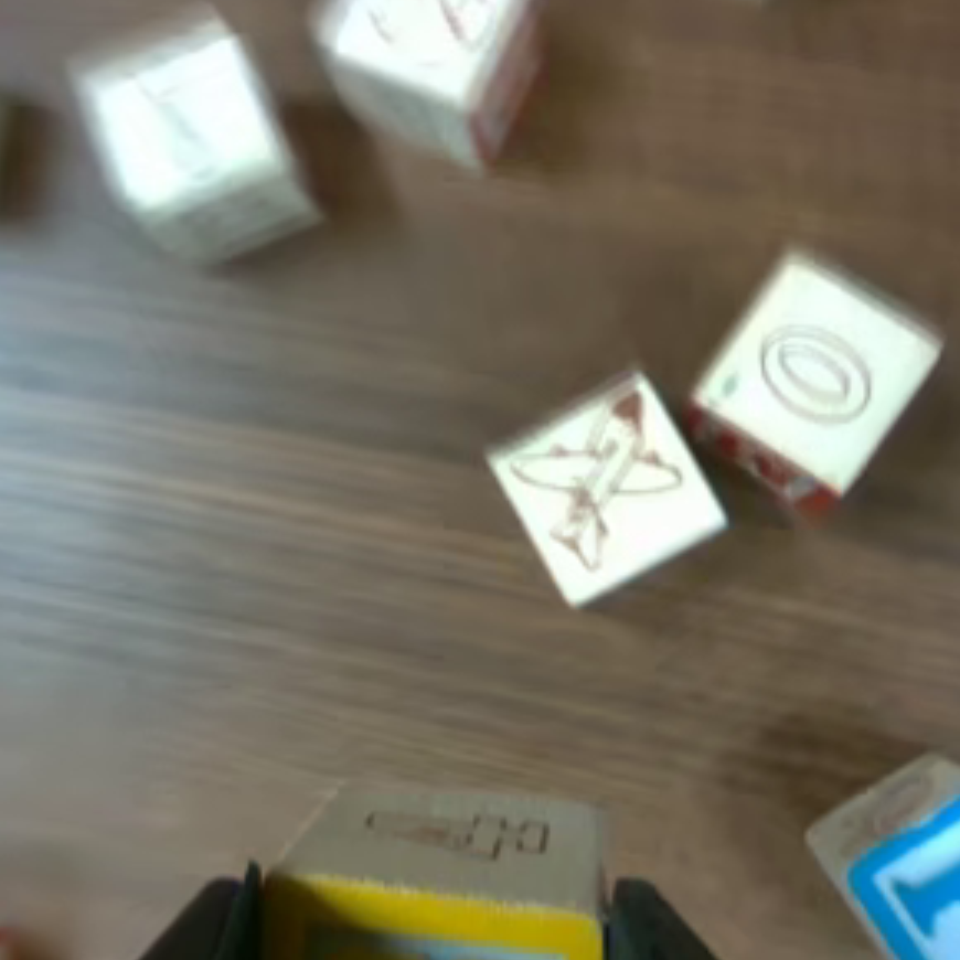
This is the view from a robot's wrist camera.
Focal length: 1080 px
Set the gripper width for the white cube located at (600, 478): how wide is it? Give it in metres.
0.030

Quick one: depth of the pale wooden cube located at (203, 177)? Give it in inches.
7.8

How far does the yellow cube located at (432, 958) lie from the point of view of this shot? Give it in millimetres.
87

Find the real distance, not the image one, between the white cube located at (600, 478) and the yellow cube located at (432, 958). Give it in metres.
0.111

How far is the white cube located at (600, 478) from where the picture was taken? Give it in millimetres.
184

